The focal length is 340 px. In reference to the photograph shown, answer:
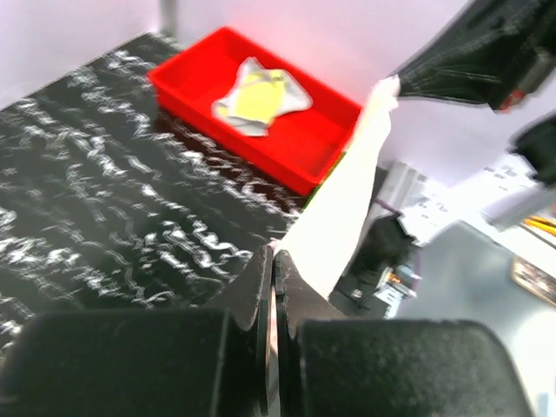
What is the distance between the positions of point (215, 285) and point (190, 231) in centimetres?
11.5

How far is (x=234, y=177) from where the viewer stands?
725 millimetres

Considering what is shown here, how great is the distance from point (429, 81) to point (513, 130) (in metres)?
0.587

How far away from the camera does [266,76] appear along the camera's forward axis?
86.1 centimetres

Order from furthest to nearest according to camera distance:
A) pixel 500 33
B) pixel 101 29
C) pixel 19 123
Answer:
pixel 101 29 → pixel 19 123 → pixel 500 33

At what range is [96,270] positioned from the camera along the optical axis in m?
0.562

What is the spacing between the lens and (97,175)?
0.649 m

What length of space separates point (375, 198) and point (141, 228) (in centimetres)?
51.6

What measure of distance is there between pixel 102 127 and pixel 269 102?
1.258 ft

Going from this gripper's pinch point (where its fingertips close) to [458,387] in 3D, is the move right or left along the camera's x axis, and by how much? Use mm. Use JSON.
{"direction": "right", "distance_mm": 18}

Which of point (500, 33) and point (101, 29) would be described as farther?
point (101, 29)

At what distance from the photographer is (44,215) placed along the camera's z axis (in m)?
0.586

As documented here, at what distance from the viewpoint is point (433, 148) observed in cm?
81.4

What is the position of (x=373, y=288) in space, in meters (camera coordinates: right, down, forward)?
(0.185, 0.151, 0.662)

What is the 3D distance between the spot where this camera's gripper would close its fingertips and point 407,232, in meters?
0.467

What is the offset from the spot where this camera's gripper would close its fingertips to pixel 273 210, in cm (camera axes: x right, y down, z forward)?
(-1.1, -2.1, 55.9)

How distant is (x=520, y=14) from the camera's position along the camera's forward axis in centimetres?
20.8

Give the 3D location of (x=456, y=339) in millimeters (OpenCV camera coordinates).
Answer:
(17, 12, 32)

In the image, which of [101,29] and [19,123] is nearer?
[19,123]

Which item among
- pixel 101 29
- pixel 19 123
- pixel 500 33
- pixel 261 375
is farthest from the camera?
pixel 101 29

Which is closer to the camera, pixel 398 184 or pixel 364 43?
pixel 364 43

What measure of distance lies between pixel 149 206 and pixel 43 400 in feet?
2.153

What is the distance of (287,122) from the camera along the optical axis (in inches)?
33.17

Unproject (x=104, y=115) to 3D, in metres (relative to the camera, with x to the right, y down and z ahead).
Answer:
(-0.378, -0.209, 0.727)

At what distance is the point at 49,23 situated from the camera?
0.666m

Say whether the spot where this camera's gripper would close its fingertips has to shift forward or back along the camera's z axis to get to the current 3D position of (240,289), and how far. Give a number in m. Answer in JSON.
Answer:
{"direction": "back", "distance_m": 0.057}

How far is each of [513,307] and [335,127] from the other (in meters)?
0.582
